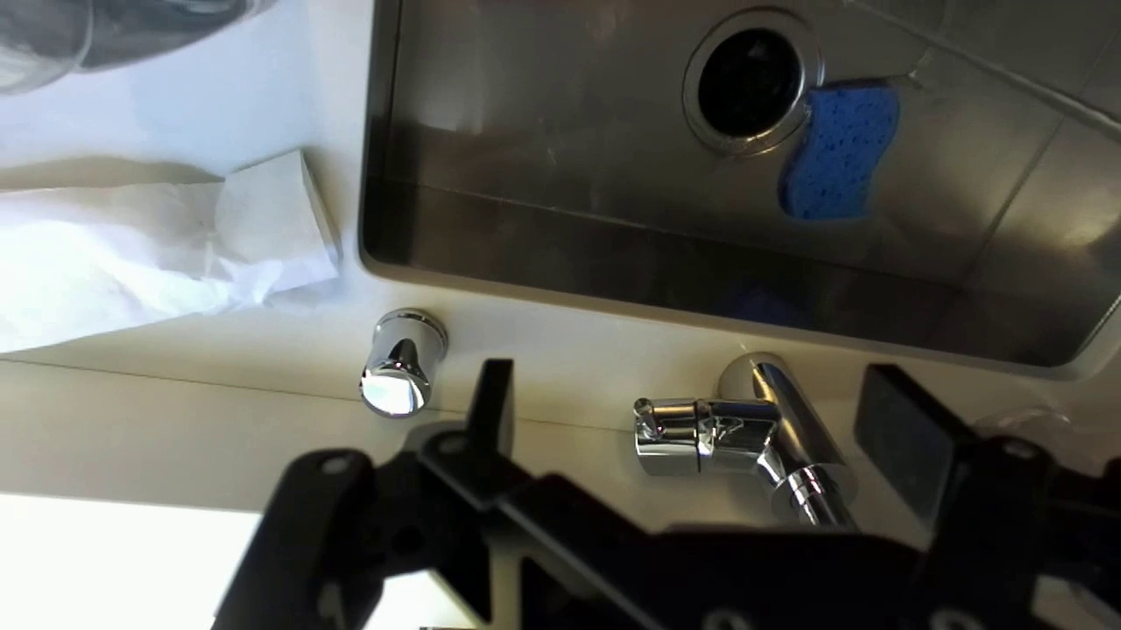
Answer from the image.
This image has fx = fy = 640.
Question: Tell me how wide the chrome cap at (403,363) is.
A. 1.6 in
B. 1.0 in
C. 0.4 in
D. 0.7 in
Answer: A

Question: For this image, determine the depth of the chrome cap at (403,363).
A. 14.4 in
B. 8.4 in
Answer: A

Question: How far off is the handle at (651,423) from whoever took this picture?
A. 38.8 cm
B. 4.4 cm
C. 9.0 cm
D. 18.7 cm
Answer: A

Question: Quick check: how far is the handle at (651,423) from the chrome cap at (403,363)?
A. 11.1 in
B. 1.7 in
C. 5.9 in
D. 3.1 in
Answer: C

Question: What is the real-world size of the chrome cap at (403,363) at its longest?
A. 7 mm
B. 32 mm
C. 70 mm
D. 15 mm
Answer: C

